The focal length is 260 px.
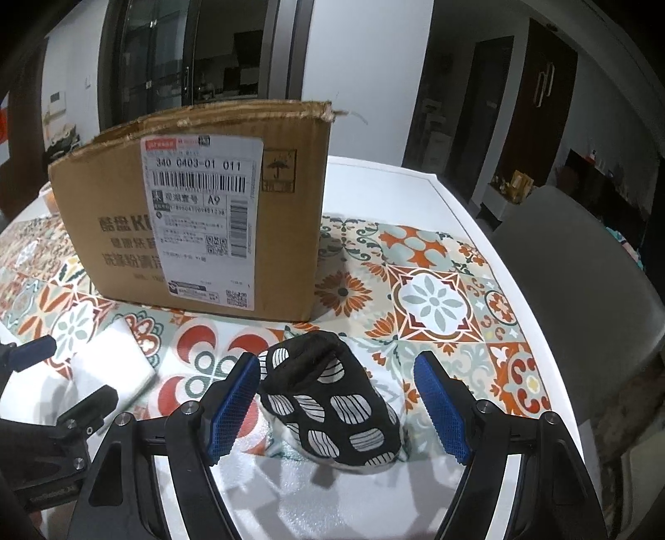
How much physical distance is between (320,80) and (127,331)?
134.4 cm

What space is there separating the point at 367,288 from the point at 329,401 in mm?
148

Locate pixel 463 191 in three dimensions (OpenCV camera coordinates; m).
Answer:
(1.480, -1.103, 2.572)

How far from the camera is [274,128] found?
0.10m

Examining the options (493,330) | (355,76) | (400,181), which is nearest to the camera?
(493,330)

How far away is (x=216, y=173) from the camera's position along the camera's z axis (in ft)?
0.37

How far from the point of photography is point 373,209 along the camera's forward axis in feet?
1.19

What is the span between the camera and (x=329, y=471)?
0.406ft

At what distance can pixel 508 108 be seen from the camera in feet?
4.99

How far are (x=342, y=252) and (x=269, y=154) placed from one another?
176 mm

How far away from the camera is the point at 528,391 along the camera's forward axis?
168 millimetres

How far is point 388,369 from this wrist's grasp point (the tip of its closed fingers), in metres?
0.07

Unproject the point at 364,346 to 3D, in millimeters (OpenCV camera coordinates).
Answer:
(22, 47, 193)

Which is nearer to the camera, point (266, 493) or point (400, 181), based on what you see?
point (266, 493)

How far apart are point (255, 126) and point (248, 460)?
0.18 metres

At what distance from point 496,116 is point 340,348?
9.417 ft

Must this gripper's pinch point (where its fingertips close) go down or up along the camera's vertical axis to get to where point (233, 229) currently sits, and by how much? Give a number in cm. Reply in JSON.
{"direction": "up", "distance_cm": 6.9}

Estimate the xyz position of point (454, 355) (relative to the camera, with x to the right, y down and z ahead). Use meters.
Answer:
(0.099, 0.058, 0.194)

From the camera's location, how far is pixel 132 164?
0.324 feet

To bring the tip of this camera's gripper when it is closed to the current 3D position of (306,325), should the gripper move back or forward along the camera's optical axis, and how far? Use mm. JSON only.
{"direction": "forward", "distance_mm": 73}

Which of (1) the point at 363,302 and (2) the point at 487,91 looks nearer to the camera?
(1) the point at 363,302

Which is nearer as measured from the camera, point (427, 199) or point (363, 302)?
point (363, 302)

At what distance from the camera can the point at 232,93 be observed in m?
2.57

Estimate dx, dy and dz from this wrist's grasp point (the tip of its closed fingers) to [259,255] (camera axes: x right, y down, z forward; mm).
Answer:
(-47, -55, 21)

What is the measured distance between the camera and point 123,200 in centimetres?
11.4

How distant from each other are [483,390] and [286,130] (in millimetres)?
223

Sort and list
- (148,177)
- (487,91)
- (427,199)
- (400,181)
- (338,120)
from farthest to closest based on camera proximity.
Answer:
(487,91) > (338,120) > (400,181) > (427,199) > (148,177)
